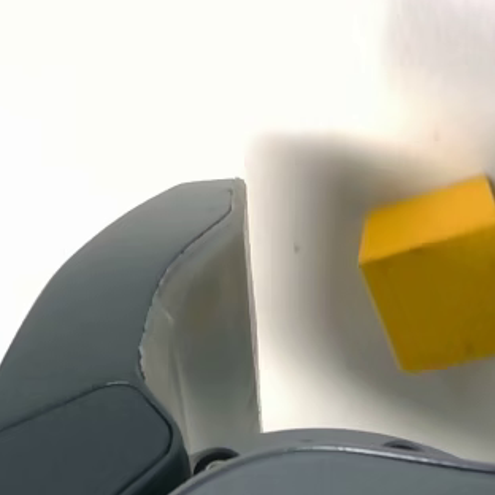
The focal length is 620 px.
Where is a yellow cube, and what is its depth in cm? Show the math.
Location: (445, 273)
Edges: (417, 197), (469, 361)
Span in pixels = √((469 − 417)² + (361 − 197)²) = 172 px
Actual span ≈ 5.3 cm
Distance = focal length × actual span ÷ span in pixels = 620 × 5.3 ÷ 172 = 19.1 cm
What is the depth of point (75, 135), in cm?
22.5
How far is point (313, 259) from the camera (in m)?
0.22
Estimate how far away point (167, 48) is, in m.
0.20
